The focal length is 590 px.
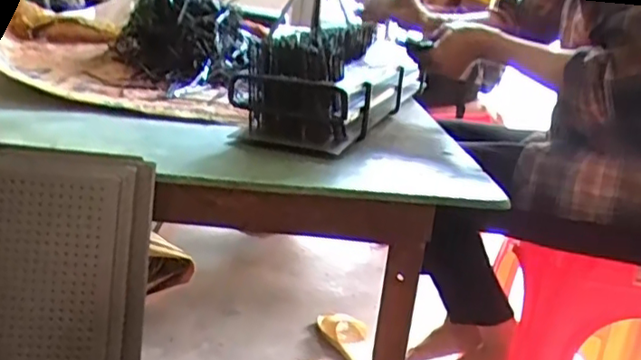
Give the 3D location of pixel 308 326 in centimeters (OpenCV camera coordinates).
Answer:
(-3.1, 37.1, 149.4)

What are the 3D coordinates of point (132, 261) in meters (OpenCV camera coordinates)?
(-0.183, 0.080, 0.577)

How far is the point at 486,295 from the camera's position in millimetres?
1122

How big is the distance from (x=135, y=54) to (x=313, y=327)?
30.95 inches

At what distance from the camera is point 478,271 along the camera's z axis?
1.106m

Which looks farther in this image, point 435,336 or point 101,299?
point 435,336

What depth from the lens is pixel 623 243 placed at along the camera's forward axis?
83.6 centimetres

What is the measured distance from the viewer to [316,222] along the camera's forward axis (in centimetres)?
61.6

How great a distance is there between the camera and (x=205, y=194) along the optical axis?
0.611 metres

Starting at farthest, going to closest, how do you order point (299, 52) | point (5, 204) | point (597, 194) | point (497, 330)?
point (497, 330) → point (597, 194) → point (299, 52) → point (5, 204)

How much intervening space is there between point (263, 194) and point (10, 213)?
0.234m

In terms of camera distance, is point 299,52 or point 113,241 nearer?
point 113,241

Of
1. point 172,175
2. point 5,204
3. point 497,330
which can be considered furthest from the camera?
point 497,330

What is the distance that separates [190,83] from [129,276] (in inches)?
21.51

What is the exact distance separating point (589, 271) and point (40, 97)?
0.838 meters

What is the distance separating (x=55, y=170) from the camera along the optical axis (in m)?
0.539

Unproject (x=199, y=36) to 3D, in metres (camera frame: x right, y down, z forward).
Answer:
(-0.241, -0.286, 1.179)

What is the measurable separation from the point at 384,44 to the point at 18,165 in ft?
2.180

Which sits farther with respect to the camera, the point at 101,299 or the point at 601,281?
the point at 601,281

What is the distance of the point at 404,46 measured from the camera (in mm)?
972

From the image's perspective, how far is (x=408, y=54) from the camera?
3.302 ft

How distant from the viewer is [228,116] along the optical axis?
85.2cm

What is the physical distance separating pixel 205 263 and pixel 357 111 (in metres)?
0.920
